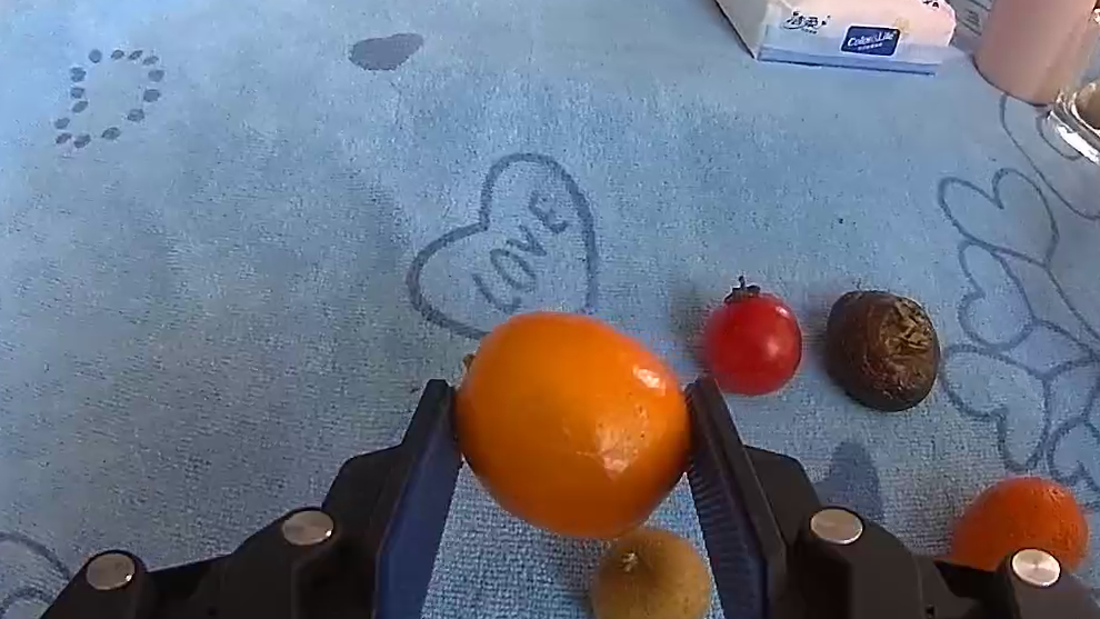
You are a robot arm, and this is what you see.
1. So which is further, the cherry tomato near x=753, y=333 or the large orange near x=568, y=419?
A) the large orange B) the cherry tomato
B)
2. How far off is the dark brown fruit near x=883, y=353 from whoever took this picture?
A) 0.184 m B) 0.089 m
A)
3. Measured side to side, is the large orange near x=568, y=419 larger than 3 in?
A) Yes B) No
B)
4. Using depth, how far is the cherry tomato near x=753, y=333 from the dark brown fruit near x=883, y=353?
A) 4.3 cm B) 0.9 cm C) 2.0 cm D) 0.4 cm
A)
